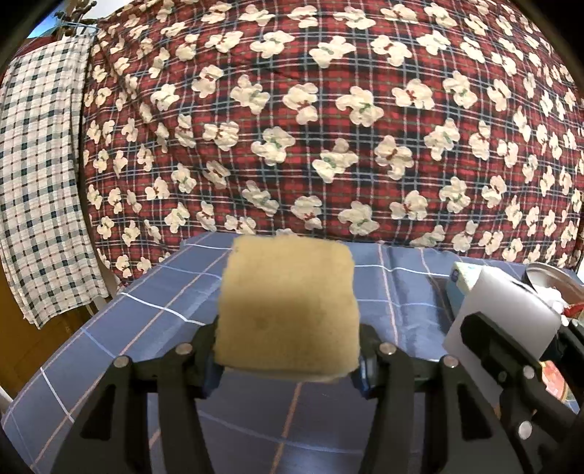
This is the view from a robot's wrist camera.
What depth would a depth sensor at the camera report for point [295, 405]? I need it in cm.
14.7 centimeters
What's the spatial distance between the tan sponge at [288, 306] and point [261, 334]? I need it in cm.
1.6 centimeters
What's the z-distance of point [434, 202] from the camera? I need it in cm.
34.1 centimeters
